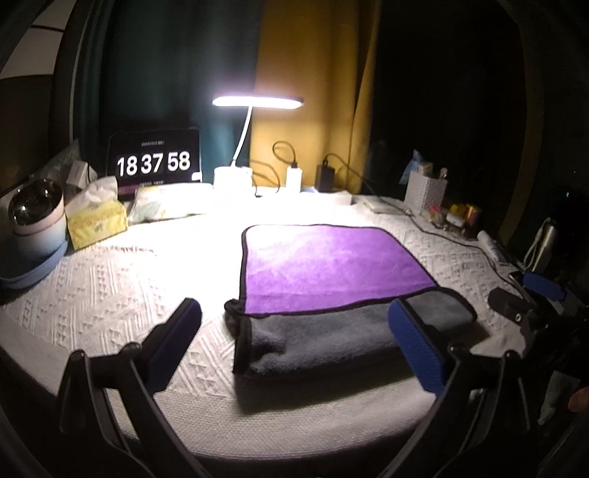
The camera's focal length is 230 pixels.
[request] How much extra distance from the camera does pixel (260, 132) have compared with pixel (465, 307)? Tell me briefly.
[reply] By about 30.5 cm.
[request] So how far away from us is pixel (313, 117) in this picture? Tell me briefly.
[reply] Maybe 51.6 cm.
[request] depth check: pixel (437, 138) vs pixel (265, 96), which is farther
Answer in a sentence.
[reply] Pixel (437, 138) is the farther one.
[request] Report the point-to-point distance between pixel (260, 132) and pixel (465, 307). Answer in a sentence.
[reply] The distance is about 57.4 cm.
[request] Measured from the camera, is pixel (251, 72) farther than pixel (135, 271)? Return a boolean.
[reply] true
